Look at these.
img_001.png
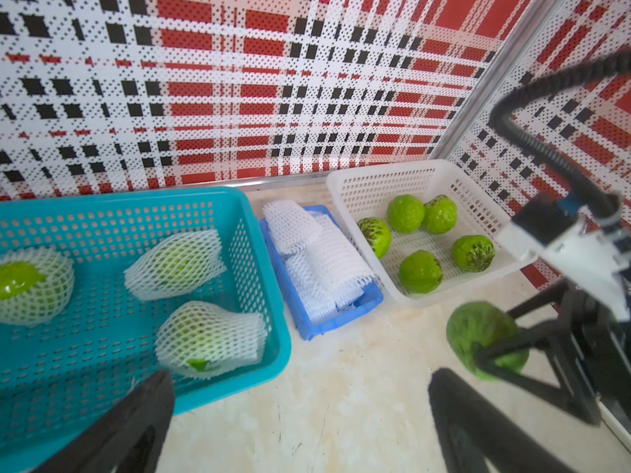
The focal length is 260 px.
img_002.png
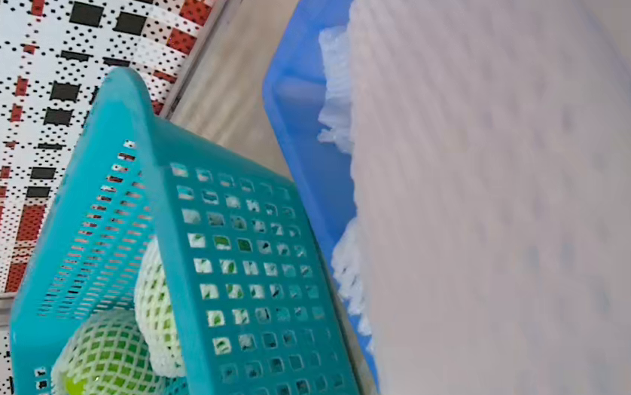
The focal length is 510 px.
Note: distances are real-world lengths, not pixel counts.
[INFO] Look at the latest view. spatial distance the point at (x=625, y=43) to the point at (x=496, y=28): 3 centimeters
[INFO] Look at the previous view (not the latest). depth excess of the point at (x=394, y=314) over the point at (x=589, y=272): 27 centimeters
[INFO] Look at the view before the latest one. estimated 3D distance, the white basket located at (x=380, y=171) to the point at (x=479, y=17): 35 centimeters
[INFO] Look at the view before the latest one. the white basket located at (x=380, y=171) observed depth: 54 centimeters
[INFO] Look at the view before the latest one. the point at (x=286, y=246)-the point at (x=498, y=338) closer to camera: the point at (x=498, y=338)
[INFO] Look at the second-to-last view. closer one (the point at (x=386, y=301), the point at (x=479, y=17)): the point at (x=386, y=301)
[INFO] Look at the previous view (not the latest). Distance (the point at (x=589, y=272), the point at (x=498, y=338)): 8 centimeters
